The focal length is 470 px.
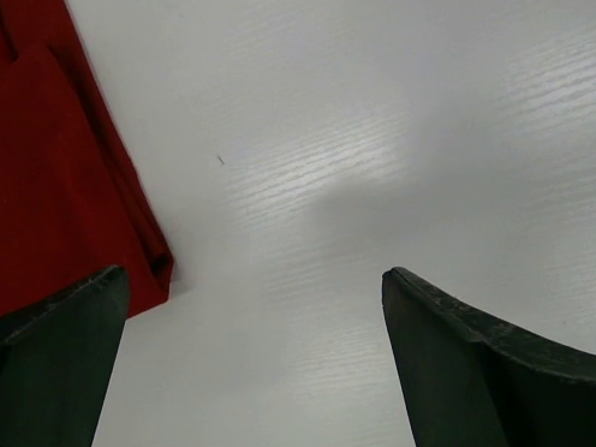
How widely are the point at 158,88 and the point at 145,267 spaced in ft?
0.377

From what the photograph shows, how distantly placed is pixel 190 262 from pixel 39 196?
10.7cm

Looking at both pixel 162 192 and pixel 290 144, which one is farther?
pixel 162 192

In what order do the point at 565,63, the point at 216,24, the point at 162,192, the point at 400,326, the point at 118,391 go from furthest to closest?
1. the point at 118,391
2. the point at 162,192
3. the point at 216,24
4. the point at 565,63
5. the point at 400,326

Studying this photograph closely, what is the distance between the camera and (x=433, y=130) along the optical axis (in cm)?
26.3

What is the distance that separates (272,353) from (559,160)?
200mm

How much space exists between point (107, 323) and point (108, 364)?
1.2cm

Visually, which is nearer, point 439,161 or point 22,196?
point 439,161

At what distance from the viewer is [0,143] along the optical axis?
290mm

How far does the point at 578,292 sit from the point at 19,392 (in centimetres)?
26.5

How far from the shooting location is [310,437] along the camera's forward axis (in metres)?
0.307

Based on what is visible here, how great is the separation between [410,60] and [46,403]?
237mm

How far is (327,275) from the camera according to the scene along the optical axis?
289 millimetres

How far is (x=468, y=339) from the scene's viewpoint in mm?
89

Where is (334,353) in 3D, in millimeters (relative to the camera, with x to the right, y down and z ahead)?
(23, 81, 295)

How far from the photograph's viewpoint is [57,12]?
30.0 centimetres

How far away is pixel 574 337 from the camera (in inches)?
10.25

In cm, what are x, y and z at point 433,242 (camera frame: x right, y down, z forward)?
(7.6, 1.0, 27.1)

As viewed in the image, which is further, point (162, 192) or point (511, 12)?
point (162, 192)

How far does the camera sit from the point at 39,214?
0.972 feet

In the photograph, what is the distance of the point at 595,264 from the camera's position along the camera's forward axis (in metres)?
0.253

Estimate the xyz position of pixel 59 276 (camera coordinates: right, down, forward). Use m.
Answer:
(-0.158, 0.035, 0.301)

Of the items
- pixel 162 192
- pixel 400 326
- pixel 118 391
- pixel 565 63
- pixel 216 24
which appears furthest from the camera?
pixel 118 391
